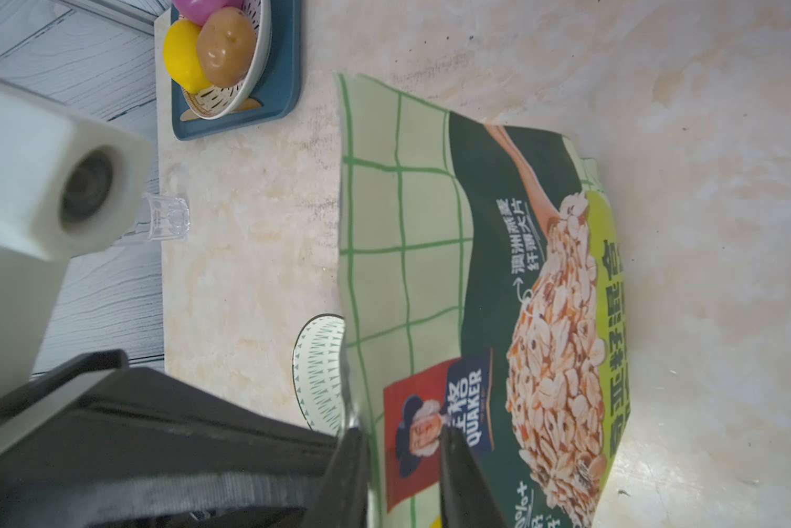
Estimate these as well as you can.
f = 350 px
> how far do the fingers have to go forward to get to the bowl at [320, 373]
Approx. 194 millimeters.
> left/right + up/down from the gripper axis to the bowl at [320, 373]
You'd move 93 millimeters left and 190 millimeters down.
